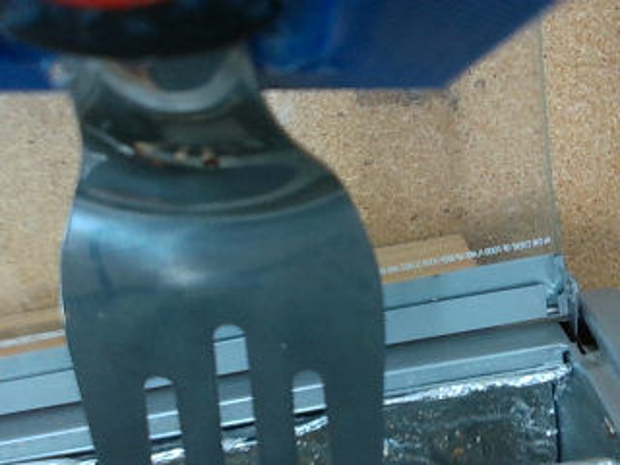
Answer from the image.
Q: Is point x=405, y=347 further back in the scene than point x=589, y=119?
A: no
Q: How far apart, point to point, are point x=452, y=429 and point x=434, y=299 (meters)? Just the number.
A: 0.062
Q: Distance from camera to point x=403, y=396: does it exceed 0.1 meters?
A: yes
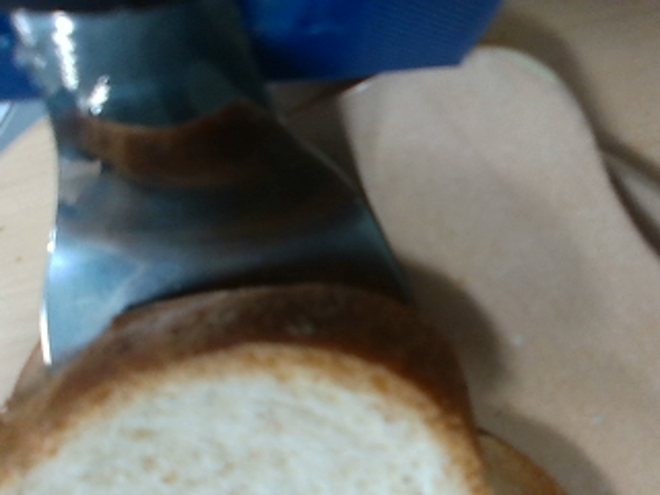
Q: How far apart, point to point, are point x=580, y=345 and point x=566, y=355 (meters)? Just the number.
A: 0.002
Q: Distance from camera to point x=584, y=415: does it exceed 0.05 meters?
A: yes
